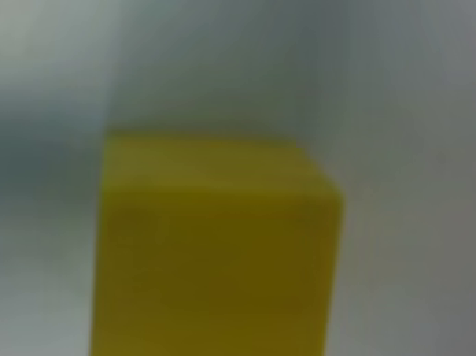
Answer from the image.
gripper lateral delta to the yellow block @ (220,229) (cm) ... right by 1
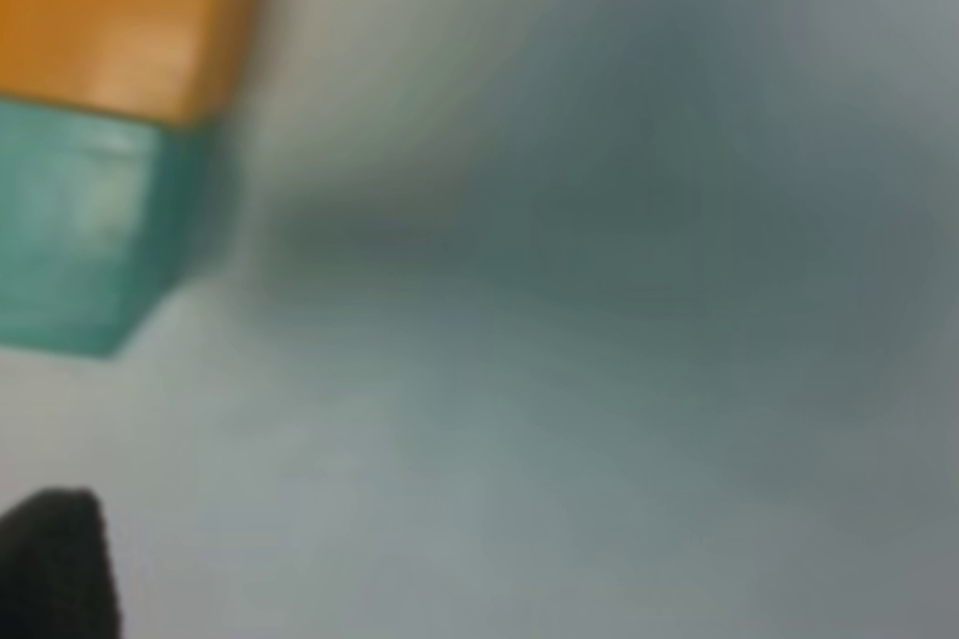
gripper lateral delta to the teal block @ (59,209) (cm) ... left by 8
